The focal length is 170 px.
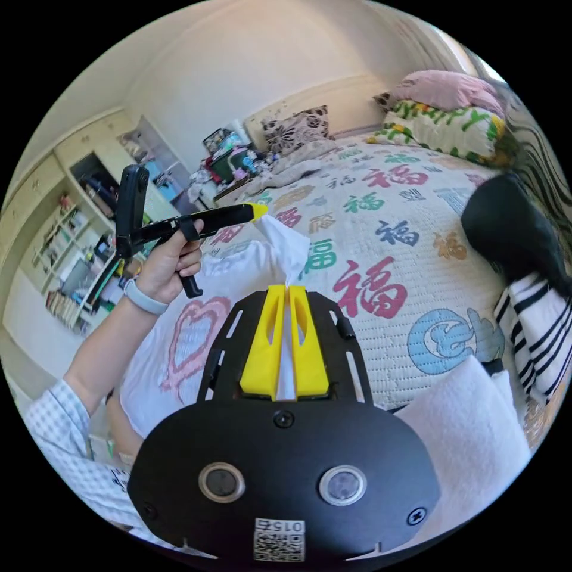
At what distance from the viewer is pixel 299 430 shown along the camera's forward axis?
4.1 centimetres

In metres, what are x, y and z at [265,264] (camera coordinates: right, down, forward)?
(-0.051, -0.059, 0.401)

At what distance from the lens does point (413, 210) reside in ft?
0.928

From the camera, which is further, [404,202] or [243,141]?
[243,141]

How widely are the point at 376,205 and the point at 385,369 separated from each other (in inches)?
14.11

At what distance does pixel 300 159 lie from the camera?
1.003m

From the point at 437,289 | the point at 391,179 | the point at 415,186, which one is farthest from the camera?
the point at 391,179

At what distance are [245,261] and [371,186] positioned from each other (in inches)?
17.25

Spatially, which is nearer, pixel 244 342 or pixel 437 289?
pixel 244 342

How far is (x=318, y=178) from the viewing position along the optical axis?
0.638m

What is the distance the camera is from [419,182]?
329 mm

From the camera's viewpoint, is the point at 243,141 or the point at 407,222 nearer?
the point at 407,222

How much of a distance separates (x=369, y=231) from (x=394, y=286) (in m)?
0.142

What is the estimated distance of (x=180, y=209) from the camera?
2.176 m

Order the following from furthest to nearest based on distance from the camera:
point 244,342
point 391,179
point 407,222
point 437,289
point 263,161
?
point 263,161 > point 391,179 > point 407,222 > point 437,289 > point 244,342

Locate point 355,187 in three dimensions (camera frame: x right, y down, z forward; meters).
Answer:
(0.216, -0.319, 0.445)

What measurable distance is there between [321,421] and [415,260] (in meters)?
0.284

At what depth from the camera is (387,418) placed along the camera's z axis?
4.1 cm

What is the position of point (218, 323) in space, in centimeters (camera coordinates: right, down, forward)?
(-15.1, 7.6, 34.9)

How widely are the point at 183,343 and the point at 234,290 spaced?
0.194 metres

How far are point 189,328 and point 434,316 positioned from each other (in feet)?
1.666

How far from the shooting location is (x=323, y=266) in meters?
0.312

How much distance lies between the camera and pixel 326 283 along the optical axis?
0.284m
